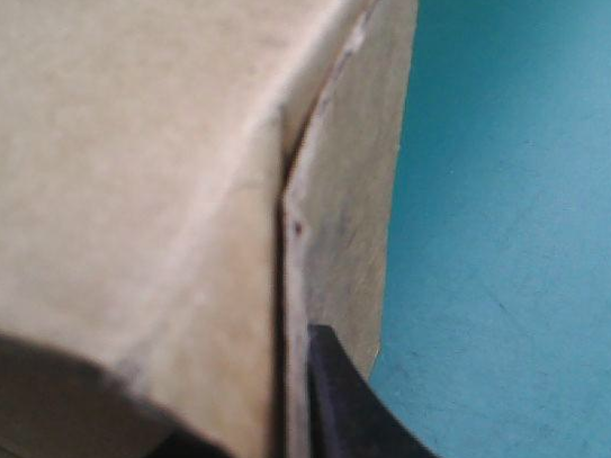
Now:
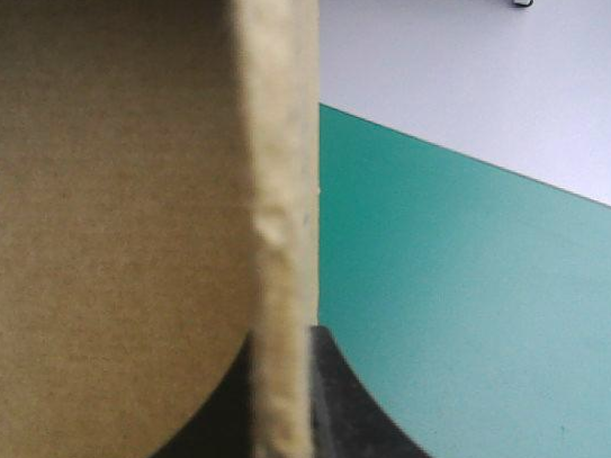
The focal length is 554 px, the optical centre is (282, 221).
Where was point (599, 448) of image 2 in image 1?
out of view
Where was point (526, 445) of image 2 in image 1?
out of view
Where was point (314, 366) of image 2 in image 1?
on the gripper
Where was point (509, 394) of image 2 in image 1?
out of view
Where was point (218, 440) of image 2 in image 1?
on the gripper
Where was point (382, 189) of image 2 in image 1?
out of view
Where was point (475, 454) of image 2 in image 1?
out of view
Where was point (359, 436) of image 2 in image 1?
on the gripper
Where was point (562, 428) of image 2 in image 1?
out of view
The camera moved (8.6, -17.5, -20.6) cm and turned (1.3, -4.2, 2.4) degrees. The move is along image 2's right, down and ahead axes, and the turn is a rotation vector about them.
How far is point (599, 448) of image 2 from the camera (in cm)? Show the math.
In image 1: out of view, so can't triangulate
Estimated depth ≈ 40.8 cm
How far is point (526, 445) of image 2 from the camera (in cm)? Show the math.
In image 1: out of view, so can't triangulate
Estimated depth ≈ 41.9 cm
